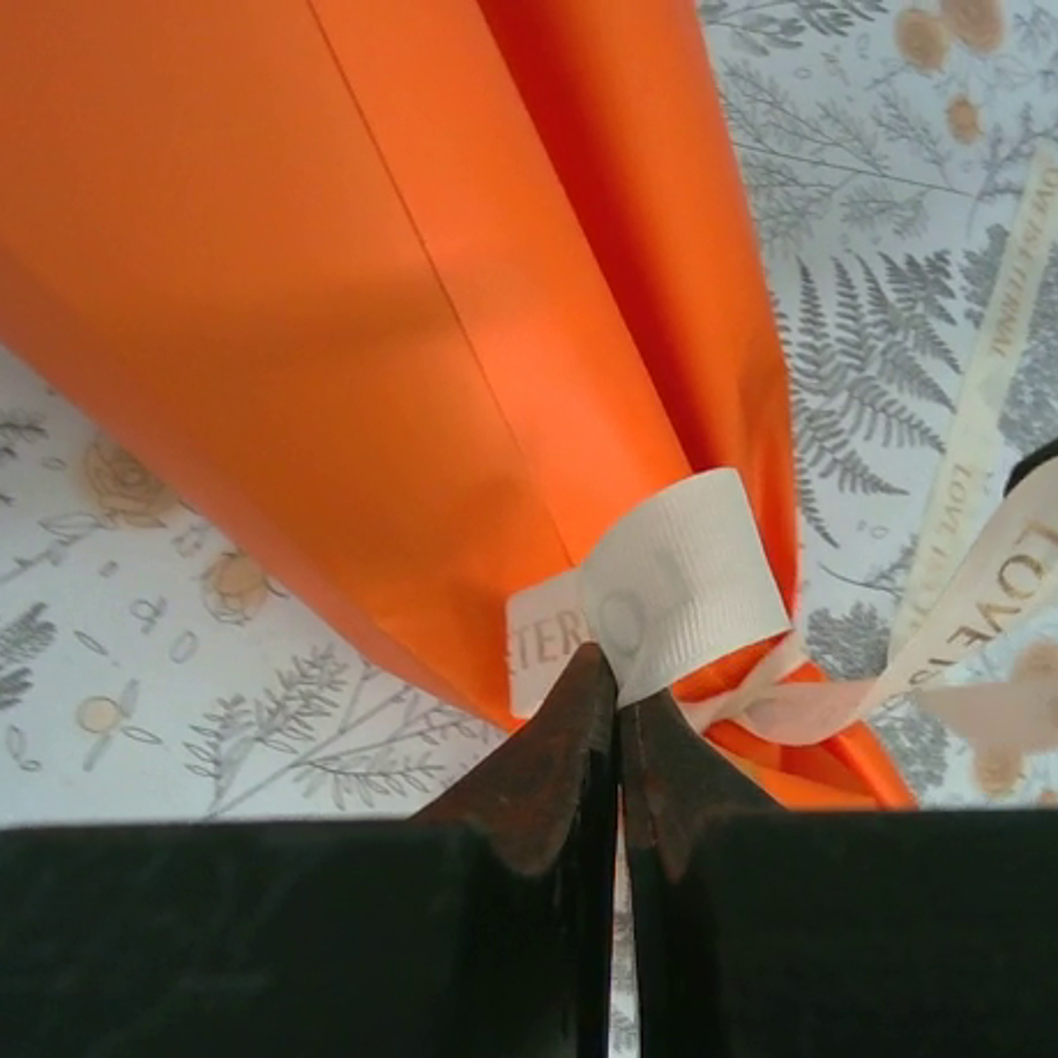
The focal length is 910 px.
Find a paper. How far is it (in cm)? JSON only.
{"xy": [344, 303], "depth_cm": 17.5}
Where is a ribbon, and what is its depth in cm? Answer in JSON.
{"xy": [676, 579], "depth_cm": 12.1}
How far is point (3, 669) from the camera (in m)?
0.221
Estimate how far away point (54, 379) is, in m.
0.193
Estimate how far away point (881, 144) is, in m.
0.372
